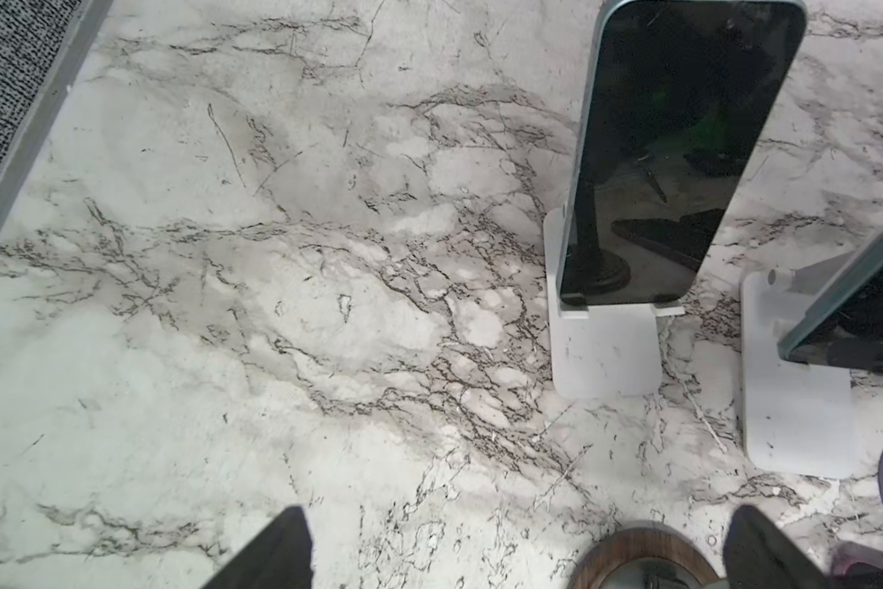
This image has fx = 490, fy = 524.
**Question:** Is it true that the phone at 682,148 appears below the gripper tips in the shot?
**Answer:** No.

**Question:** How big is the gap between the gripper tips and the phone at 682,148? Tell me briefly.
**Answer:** The fingertips are 146 mm from the phone at 682,148.

